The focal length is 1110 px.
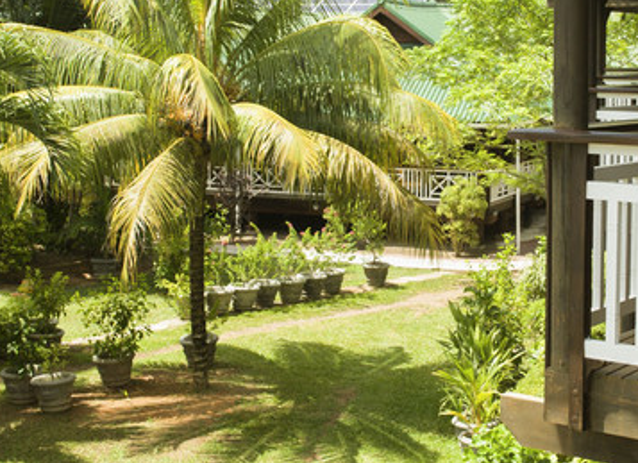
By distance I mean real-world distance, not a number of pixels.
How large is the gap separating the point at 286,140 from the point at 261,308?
28.8 ft

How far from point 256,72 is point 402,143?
2237mm

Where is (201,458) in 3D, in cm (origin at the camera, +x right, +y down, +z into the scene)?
(-135, 262, 1339)

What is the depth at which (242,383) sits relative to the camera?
648 inches

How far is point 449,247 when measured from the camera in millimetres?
26849

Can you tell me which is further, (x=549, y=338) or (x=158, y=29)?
(x=158, y=29)

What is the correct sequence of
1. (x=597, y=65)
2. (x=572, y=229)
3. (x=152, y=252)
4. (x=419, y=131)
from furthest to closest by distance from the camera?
(x=152, y=252) > (x=419, y=131) > (x=597, y=65) > (x=572, y=229)

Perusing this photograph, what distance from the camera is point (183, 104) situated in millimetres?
13925

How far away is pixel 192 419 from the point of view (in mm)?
14861

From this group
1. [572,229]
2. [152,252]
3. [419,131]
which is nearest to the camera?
[572,229]

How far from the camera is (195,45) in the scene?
15071 mm

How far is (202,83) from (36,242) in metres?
12.7

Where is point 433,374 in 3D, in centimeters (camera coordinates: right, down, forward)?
(167, 207, 1633)

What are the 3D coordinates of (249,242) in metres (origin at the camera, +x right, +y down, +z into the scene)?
(-1.68, 0.24, 27.50)

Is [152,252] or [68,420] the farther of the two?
[152,252]

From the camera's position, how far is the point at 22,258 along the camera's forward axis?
21974mm

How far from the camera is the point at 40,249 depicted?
26714mm

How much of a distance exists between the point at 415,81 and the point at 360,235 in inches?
226

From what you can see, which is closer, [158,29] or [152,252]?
[158,29]

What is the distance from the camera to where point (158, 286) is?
2320 centimetres

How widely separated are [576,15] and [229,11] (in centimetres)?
1037

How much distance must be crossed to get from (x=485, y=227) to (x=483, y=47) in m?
6.93

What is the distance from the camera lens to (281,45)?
14.9 metres
